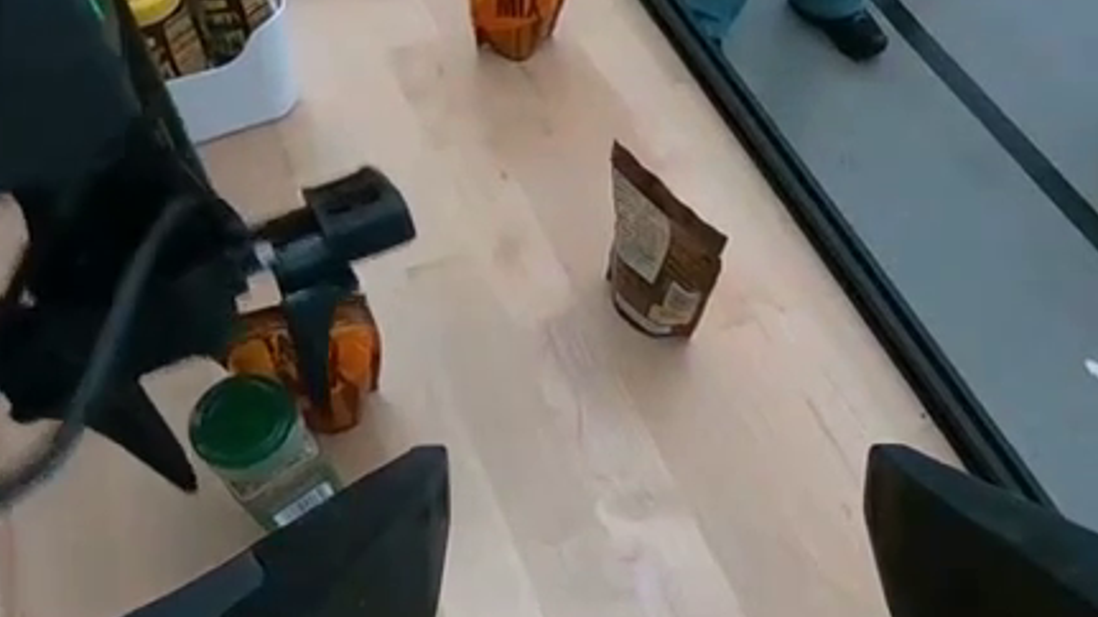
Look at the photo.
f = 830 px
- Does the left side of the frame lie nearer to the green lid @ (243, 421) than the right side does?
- yes
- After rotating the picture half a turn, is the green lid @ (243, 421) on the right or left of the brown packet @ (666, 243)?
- right
